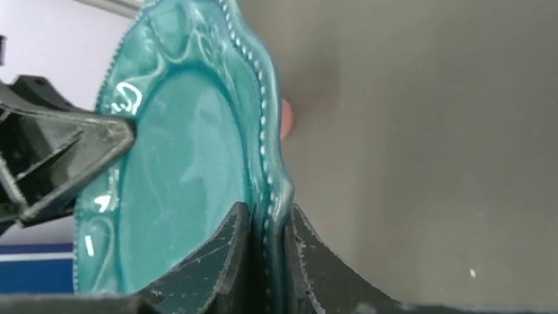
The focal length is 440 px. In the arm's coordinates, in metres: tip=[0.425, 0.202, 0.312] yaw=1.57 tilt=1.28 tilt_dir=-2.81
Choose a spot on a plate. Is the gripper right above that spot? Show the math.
Plate: pixel (193, 76)
Where the gripper would land: (550, 245)
Error right in the image ~ -0.052 m
Error up in the image ~ 0.067 m
Image right, in the arm's axes = (cos(yaw), sin(yaw)) = (cos(1.57), sin(1.57)) = (0.001, 1.000)
Image up, in the arm's axes = (-sin(yaw), cos(yaw)) = (-1.000, 0.001)
Move = error right * image right + error up * image up = -0.052 * (0.001, 1.000) + 0.067 * (-1.000, 0.001) = (-0.067, -0.052) m
Target = tip + move = (0.425, 0.202) + (-0.067, -0.052) = (0.358, 0.150) m
Length of the move = sqrt((-0.067)**2 + (-0.052)**2) = 0.085 m
Lined up (within 0.02 m)? 0.085 >= 0.02, so no
